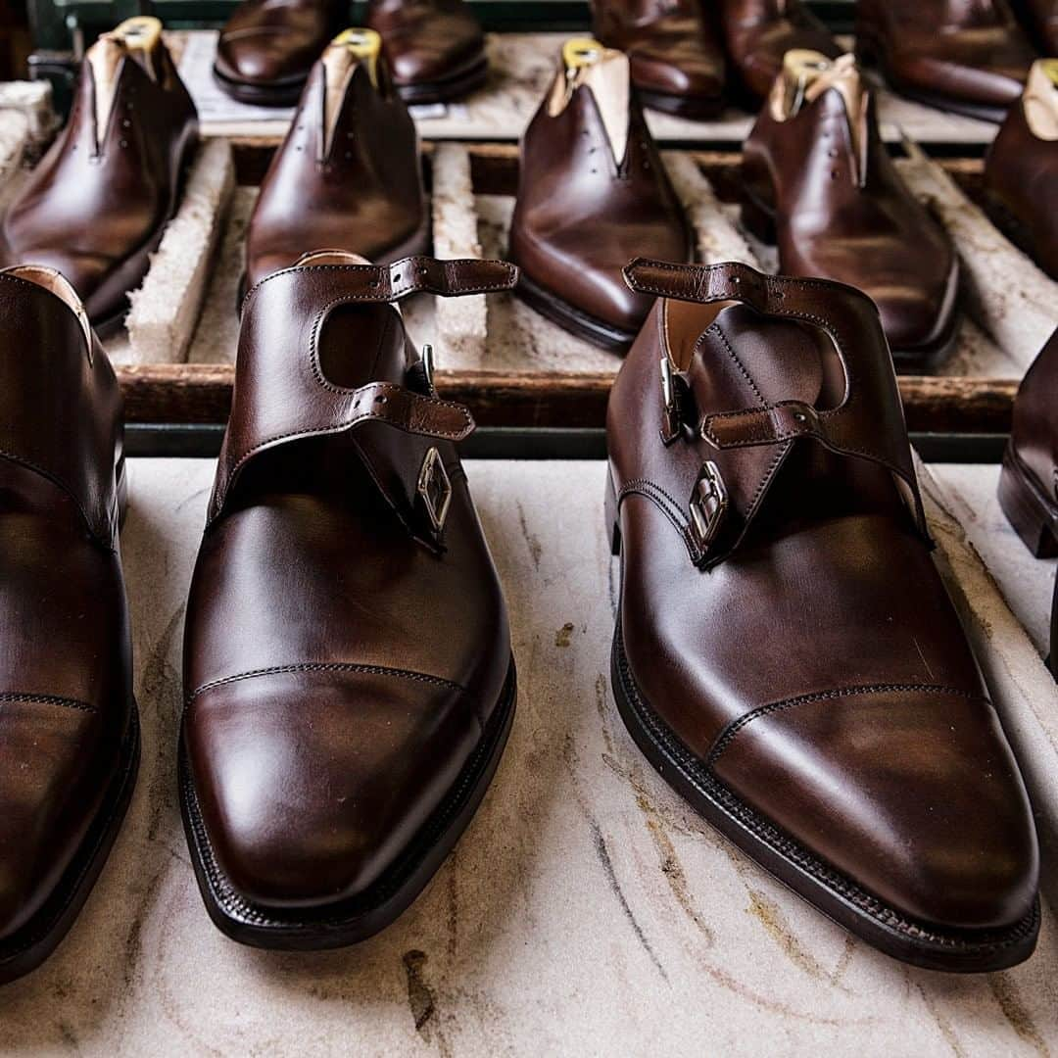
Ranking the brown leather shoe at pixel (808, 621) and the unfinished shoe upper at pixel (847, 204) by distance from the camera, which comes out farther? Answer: the unfinished shoe upper
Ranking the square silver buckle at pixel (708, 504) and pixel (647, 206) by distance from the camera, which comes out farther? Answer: pixel (647, 206)
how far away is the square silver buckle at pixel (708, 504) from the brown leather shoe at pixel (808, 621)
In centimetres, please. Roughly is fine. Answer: approx. 6 cm
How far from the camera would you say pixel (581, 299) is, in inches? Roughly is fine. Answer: approx. 34 in
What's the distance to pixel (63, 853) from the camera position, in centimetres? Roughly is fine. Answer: approx. 55 cm
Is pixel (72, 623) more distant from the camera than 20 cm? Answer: yep
